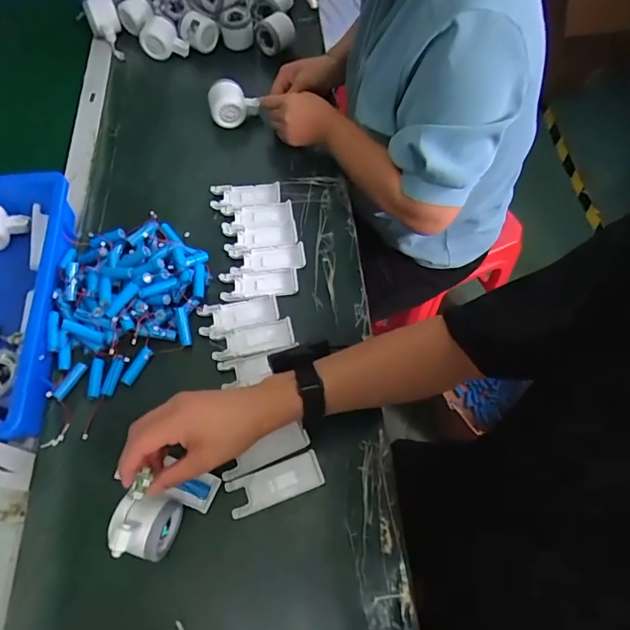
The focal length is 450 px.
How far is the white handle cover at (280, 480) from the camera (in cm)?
49.9
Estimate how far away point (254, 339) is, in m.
0.585
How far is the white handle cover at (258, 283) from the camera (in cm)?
62.8
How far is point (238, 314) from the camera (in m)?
0.603
